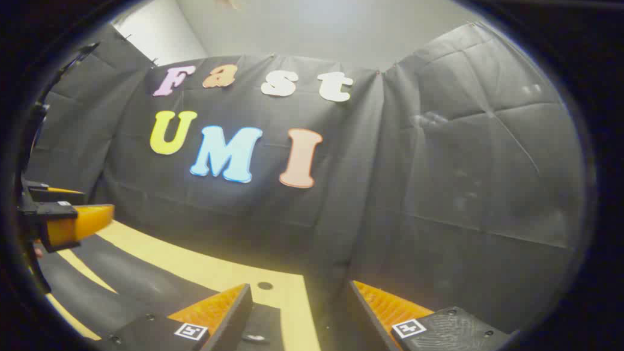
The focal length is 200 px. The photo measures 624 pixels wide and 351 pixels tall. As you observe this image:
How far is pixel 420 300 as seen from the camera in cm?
38.6

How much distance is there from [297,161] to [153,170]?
829mm

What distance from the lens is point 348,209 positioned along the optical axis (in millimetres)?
857

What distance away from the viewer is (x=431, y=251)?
17.78 inches

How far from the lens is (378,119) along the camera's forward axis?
937 millimetres

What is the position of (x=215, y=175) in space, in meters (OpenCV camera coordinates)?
(-0.461, -0.008, 0.843)

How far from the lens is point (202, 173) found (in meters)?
0.841

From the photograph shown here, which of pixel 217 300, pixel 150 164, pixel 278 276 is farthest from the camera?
pixel 150 164

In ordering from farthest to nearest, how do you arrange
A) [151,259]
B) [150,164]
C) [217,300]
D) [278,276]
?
1. [150,164]
2. [278,276]
3. [151,259]
4. [217,300]

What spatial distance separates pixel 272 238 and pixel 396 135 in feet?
2.541

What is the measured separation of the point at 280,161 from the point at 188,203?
1.706 ft

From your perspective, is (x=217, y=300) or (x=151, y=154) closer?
(x=217, y=300)

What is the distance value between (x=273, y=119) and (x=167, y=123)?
669mm

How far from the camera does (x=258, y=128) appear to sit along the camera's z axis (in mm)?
903

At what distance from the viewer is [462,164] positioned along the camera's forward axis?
0.448 meters

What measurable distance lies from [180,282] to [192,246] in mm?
496

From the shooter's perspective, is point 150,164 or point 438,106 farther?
point 150,164

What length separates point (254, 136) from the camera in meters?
0.889

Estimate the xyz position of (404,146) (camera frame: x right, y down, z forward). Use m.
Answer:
(0.381, -0.144, 0.728)

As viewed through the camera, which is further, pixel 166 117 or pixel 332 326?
pixel 166 117

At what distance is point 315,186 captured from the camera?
87.8 centimetres

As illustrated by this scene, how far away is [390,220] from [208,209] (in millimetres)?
808

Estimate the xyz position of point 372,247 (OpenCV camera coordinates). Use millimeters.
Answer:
(250, 327, 707)
